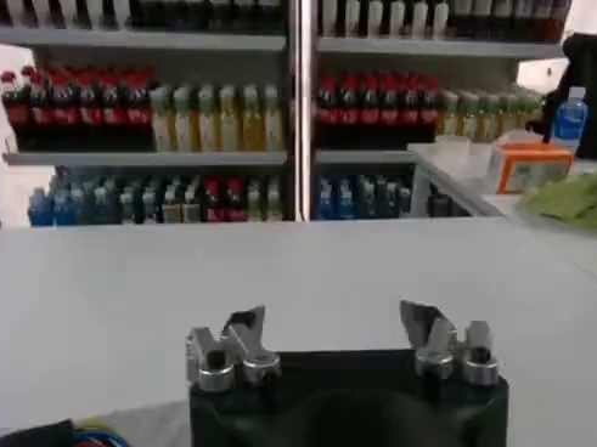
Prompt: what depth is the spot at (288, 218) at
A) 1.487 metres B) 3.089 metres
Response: A

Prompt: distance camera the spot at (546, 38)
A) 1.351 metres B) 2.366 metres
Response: A

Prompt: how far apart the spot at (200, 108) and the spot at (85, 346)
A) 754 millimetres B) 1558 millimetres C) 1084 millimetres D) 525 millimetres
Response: C

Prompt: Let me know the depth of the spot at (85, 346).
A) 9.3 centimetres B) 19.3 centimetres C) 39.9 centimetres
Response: C

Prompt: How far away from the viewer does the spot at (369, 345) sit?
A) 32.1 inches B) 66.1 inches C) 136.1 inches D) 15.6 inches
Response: D

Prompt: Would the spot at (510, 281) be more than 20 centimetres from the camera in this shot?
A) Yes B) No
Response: A

